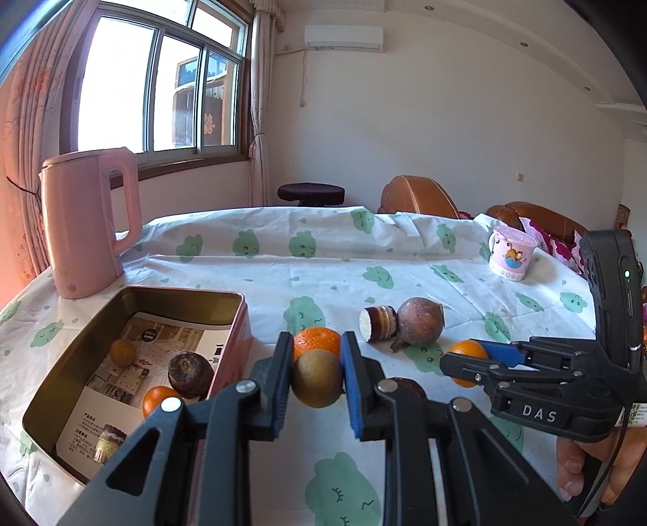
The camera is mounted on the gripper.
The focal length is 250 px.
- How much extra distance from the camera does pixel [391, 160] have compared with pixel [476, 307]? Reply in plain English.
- Pixel [391, 160] sits deeper in the scene than pixel [476, 307], by 192 cm.
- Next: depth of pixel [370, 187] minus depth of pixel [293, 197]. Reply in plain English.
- From the viewpoint, pixel [370, 187] is farther than pixel [293, 197] by approximately 37 cm.
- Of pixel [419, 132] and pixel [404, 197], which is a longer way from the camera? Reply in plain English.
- Between pixel [404, 197] and pixel [419, 132], the one that lies farther from the camera is pixel [419, 132].
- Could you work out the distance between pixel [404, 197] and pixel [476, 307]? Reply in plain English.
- As the crow flies, pixel [404, 197] to pixel [476, 307] is 133 cm.
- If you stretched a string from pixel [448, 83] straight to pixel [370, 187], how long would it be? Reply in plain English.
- A string stretched from pixel [448, 83] to pixel [370, 187] would measure 150 cm.
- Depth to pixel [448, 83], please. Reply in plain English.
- By my estimate, pixel [448, 83] is 168 cm from the camera.
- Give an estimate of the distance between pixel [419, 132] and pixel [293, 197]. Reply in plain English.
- The real-world distance between pixel [419, 132] and pixel [293, 197] is approximately 145 cm.
